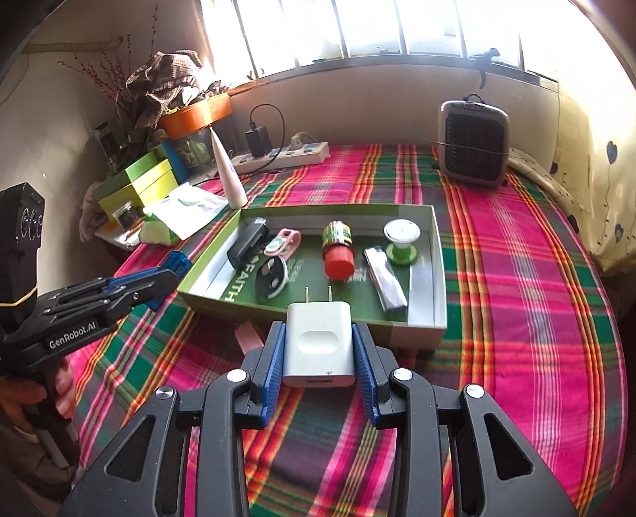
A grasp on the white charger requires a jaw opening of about 3.0cm.
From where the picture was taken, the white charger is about 10.5cm away.
